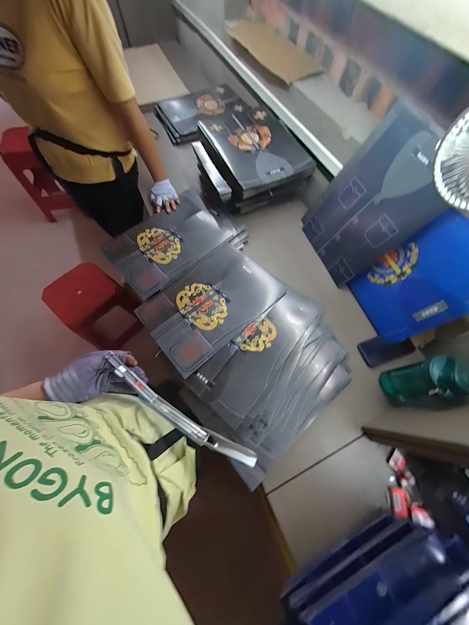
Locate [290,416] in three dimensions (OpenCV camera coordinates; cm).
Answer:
(14.7, 27.5, 55.8)

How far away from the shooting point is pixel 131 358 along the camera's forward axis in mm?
418

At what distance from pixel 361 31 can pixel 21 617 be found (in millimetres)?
1210

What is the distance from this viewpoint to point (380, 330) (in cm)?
66.7

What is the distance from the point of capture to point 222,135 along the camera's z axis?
824 mm

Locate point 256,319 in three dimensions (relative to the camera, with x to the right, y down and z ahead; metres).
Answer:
(0.064, 0.020, 0.623)

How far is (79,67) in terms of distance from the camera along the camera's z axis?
0.590 m

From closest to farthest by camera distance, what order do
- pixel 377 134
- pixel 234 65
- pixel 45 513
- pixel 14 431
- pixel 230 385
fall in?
1. pixel 45 513
2. pixel 14 431
3. pixel 230 385
4. pixel 377 134
5. pixel 234 65

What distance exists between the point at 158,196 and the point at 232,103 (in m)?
0.709

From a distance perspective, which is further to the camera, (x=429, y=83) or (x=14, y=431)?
(x=429, y=83)

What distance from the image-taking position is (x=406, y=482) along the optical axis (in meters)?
0.525

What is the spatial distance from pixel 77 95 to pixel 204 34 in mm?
1378

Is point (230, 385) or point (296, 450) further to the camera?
point (296, 450)

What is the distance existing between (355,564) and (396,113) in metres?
1.045

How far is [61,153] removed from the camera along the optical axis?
749mm

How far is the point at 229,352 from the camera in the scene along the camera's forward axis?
576mm

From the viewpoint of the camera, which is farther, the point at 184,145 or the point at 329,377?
the point at 184,145

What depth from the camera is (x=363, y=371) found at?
65.6 cm

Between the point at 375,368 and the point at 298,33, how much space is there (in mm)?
1249

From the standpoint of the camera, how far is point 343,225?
69.3 centimetres

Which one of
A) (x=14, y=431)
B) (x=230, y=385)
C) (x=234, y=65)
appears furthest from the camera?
(x=234, y=65)

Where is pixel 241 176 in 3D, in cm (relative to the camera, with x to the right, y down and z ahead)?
(2.6, -49.4, 76.8)

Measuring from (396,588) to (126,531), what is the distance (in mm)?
573
